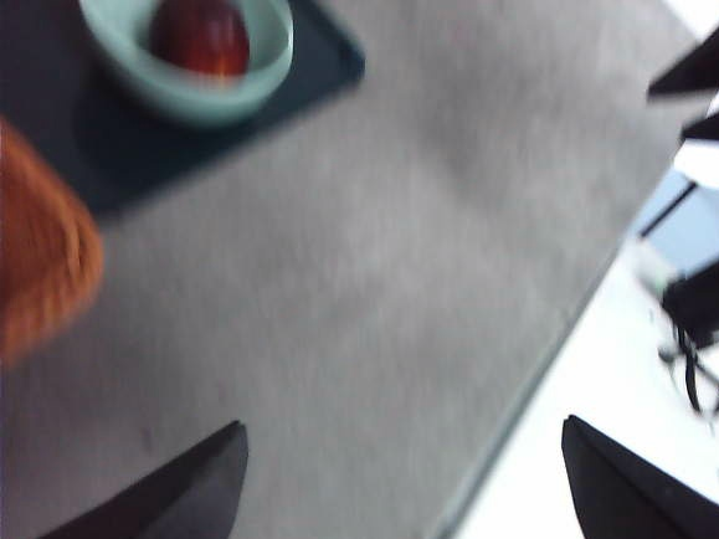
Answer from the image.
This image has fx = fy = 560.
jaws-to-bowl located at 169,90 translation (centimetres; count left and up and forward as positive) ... [+13.6, +6.9, +23.9]
